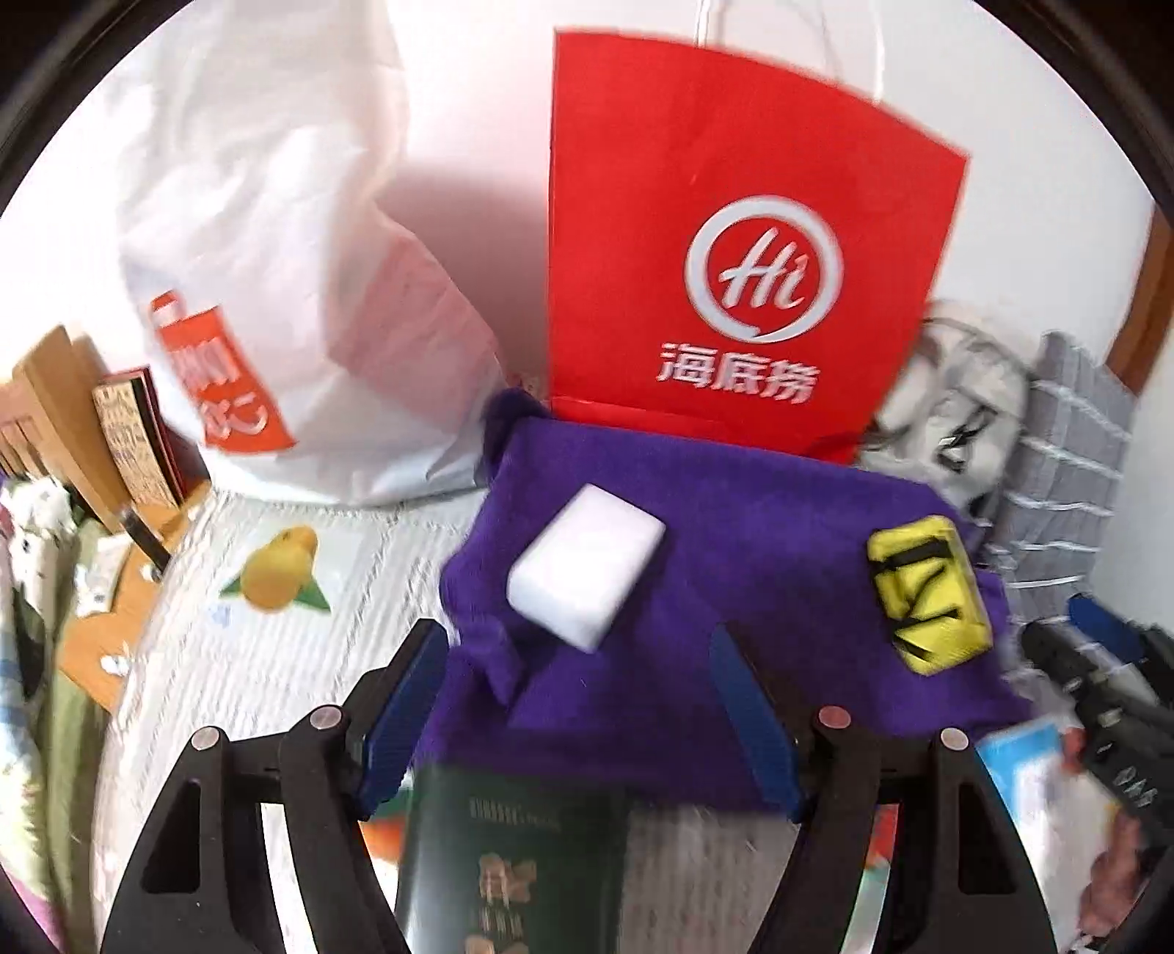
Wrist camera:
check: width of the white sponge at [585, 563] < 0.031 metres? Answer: no
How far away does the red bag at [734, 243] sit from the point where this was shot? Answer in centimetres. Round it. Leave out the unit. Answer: 19
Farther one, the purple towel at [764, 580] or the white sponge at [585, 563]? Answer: purple towel
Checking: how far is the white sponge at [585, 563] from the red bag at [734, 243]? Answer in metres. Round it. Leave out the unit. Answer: 0.18
